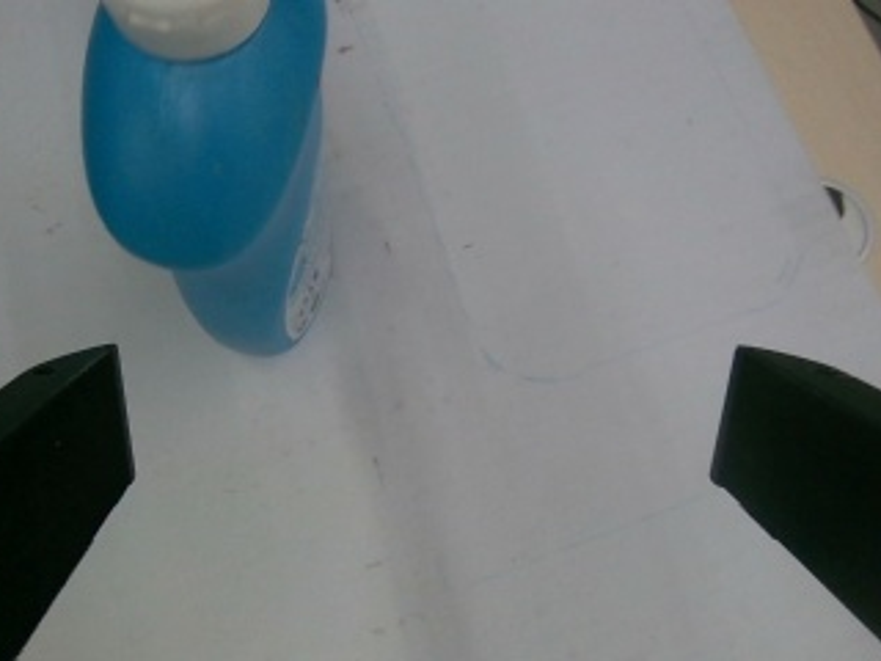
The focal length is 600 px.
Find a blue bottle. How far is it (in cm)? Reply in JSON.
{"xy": [202, 97], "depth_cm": 11.9}
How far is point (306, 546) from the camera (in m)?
0.27
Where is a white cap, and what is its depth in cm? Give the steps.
Pixel: (183, 28)
Opposite edges: (119, 30), (254, 30)
Apparent size = 254 - 119 = 135 px
Physical size ≈ 2.5 cm
Distance from the camera = focal length * physical size / apparent size = 600 * 2.5 / 135 = 11.1 cm
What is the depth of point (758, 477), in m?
0.09
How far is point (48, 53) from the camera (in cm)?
30.9
